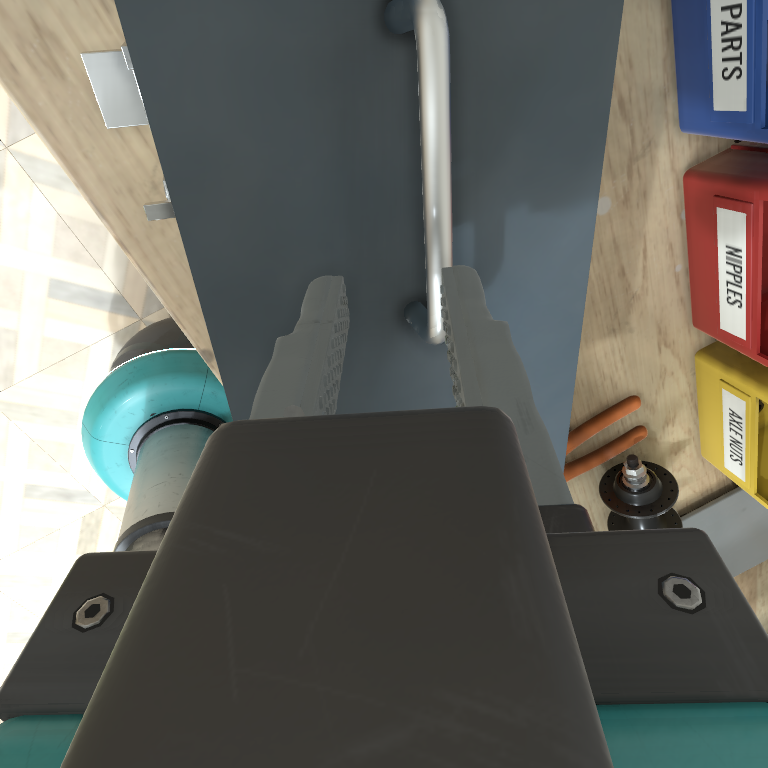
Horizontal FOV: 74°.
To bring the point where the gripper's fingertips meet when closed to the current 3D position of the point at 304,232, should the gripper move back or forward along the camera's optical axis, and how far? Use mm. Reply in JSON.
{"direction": "forward", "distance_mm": 37}

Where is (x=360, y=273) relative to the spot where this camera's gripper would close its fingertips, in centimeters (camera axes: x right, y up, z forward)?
(-1.3, 1.8, 5.1)

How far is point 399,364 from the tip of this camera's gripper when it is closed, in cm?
8.0

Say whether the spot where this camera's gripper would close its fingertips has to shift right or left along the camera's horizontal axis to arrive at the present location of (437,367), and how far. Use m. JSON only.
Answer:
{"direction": "right", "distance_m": 0.023}

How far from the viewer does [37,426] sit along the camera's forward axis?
1.241m

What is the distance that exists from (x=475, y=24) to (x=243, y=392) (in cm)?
17.1

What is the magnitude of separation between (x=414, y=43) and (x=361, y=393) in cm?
14.3

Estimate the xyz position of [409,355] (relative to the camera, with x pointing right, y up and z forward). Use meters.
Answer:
(0.012, 0.014, 0.243)

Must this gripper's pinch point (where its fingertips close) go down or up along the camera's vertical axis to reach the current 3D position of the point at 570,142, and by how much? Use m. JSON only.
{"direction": "up", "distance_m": 0.072}

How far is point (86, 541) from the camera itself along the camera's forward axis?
1.435 meters

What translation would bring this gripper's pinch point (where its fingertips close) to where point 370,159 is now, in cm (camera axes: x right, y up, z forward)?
(-0.8, 5.8, 3.0)

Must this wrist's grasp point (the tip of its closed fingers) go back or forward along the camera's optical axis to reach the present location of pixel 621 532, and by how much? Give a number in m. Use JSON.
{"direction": "back", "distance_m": 0.103}

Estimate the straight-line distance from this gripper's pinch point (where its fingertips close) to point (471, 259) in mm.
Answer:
76

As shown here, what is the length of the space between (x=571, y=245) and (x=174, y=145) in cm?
17.3

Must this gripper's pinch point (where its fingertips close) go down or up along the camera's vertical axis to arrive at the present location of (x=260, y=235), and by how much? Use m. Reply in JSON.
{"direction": "up", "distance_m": 0.029}

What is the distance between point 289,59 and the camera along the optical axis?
174 millimetres

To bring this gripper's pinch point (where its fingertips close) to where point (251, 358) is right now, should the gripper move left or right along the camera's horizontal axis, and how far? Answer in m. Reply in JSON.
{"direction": "left", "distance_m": 0.061}

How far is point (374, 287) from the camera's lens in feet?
0.728

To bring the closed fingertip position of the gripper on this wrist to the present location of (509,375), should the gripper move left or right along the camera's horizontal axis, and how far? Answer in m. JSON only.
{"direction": "right", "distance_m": 0.023}

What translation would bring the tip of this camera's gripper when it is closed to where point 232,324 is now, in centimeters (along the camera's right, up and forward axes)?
(-6.7, -0.4, 4.7)
